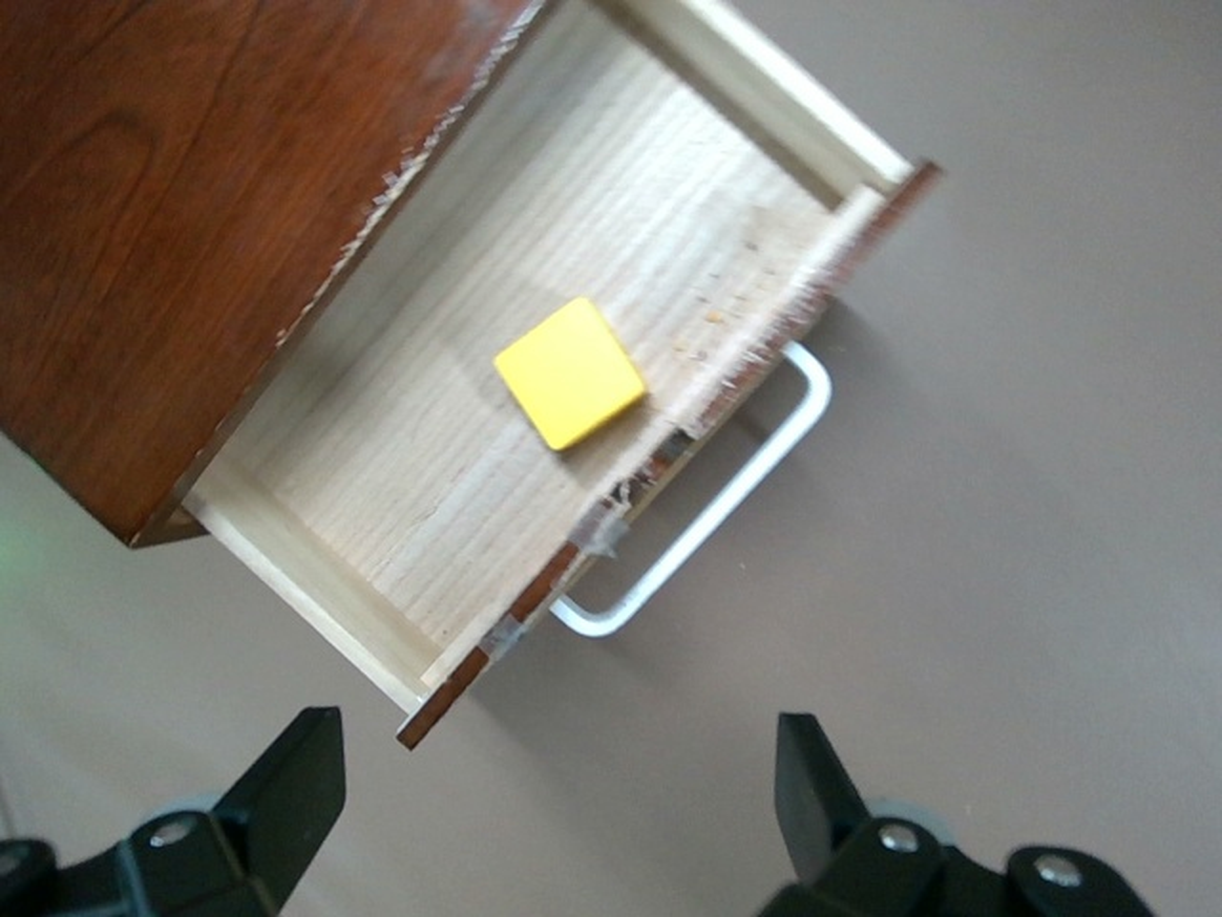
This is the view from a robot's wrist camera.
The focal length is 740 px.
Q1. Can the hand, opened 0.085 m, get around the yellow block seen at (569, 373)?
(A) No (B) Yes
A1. B

